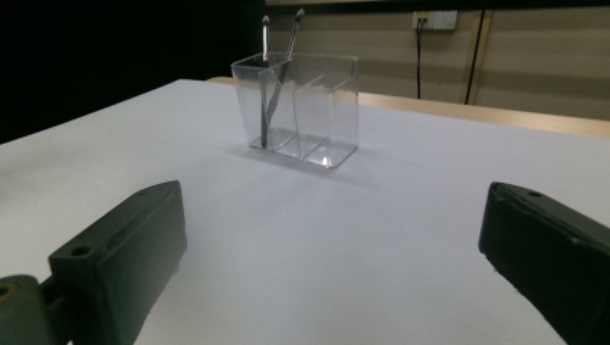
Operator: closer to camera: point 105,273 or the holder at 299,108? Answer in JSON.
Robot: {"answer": "point 105,273"}
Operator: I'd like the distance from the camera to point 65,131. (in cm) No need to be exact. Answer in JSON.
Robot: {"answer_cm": 50}
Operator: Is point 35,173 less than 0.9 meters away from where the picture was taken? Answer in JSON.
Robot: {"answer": true}
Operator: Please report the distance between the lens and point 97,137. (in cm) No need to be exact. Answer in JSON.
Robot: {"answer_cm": 46}
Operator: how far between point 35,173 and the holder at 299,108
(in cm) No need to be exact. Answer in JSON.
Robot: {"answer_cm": 35}
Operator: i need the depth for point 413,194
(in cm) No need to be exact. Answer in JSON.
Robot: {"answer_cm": 28}
